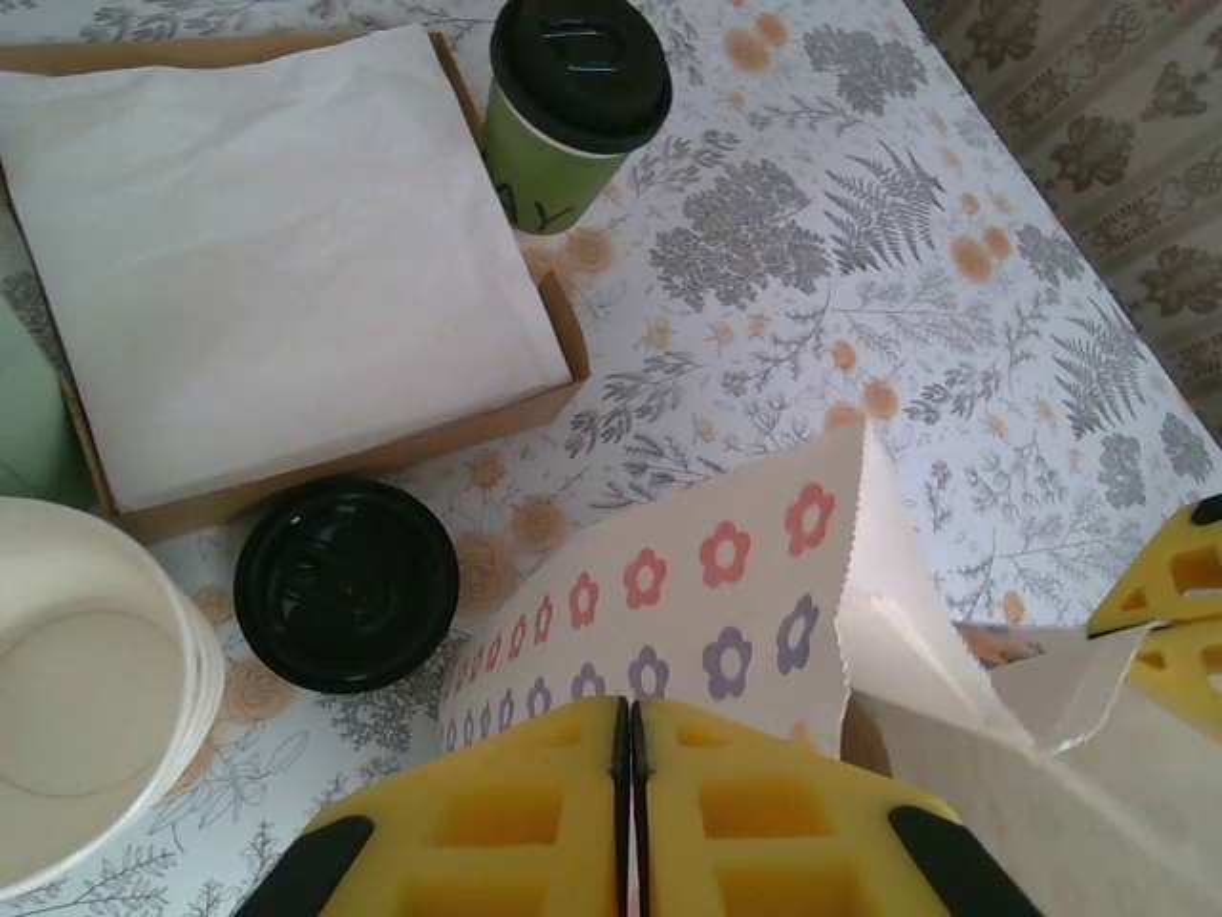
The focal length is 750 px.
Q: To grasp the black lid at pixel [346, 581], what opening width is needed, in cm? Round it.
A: 9
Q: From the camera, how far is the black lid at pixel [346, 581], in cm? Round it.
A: 32
